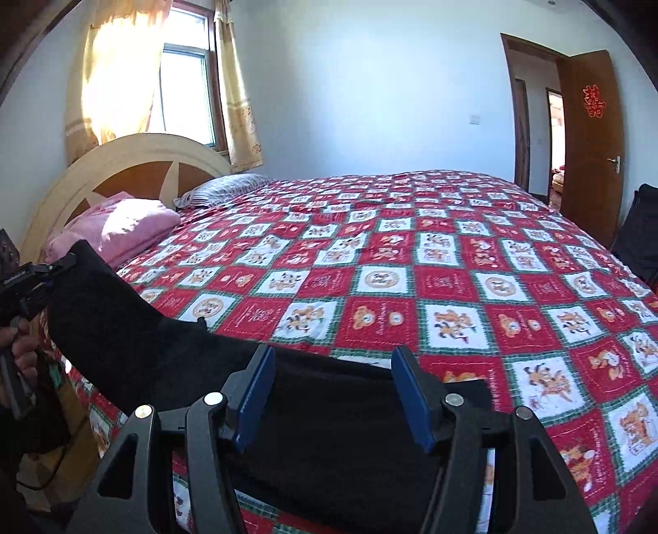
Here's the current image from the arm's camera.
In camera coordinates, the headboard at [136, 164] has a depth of 0.94m.
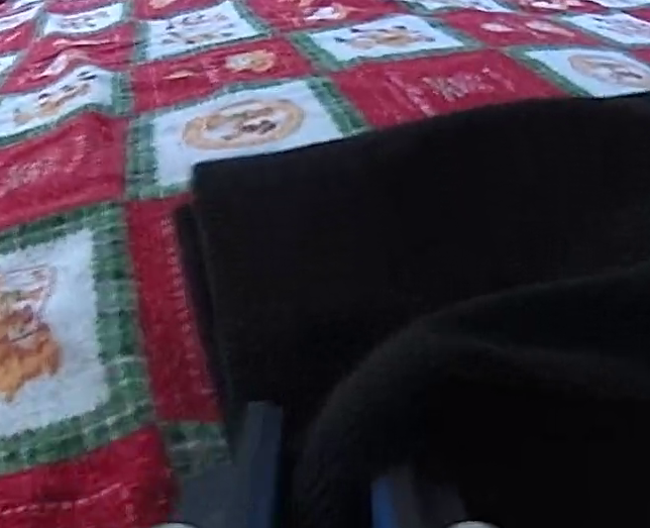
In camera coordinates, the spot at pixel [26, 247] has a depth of 0.20m.
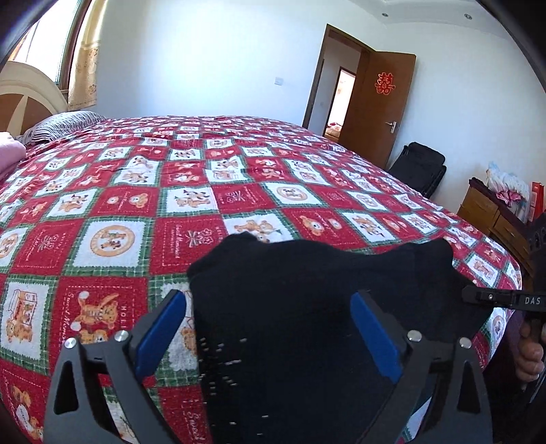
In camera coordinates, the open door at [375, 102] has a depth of 2.07m.
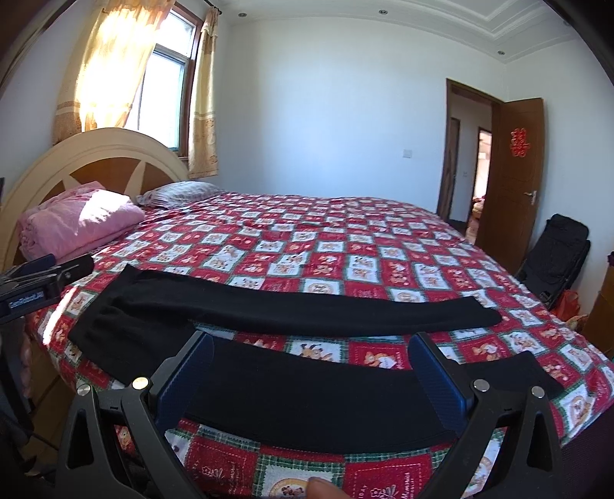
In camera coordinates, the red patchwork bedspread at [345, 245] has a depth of 0.72m.
